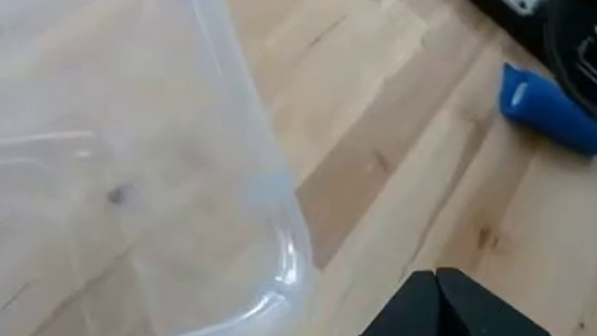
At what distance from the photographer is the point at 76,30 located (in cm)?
36.7

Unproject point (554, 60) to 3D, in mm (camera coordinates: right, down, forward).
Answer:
(240, -101, 495)

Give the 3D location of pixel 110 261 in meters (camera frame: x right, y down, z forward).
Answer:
(-0.095, 0.049, 0.302)

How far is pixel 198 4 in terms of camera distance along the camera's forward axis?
1.342 feet

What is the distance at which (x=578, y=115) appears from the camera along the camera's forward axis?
444 millimetres

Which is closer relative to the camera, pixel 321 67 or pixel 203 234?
pixel 203 234

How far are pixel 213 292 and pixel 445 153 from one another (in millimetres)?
207

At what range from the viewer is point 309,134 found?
0.384 m

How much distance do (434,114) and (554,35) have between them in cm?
16.0

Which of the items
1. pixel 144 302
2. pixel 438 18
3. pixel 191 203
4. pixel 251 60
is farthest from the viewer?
pixel 438 18

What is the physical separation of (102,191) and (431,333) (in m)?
0.276

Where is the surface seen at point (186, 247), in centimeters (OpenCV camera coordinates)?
(-6.1, 4.4, 31.9)

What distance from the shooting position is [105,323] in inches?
11.29

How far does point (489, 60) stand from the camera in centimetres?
49.2

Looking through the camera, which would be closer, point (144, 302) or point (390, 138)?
point (144, 302)

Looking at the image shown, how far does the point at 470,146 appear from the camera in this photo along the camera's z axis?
430mm

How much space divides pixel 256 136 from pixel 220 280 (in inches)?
3.96

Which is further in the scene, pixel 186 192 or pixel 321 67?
pixel 321 67

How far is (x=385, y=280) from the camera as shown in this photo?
0.347 metres

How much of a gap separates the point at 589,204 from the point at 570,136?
6.2cm

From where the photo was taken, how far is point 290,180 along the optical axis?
361 mm

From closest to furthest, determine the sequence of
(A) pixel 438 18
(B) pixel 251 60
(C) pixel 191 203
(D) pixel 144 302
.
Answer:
(D) pixel 144 302 → (C) pixel 191 203 → (B) pixel 251 60 → (A) pixel 438 18
